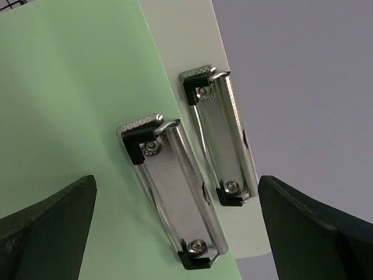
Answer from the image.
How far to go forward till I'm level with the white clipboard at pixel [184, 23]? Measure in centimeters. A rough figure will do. 7
